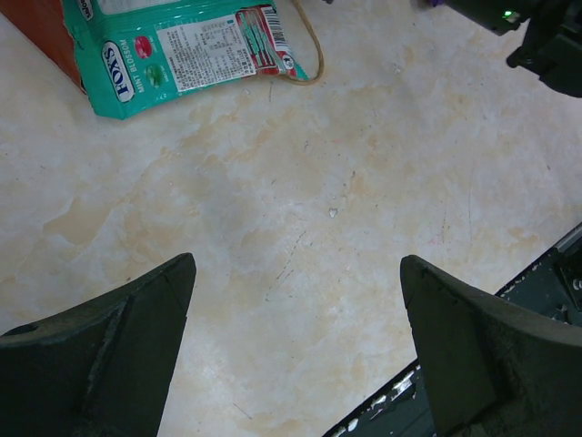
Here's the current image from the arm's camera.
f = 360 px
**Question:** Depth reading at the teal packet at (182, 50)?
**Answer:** around 25.7 cm

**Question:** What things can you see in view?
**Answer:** I can see a teal packet, a brown item beside it, a thin tan cord, some dark objects near the edges, and my two dark gripper fingers.

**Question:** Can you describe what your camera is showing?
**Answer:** My camera looks down past two dark gripper fingers at a pale, mottled surface with a teal packet near the top and dark objects at the right.

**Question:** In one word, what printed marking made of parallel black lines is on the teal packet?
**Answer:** Barcode

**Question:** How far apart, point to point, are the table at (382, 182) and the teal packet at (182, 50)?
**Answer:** around 20.9 cm

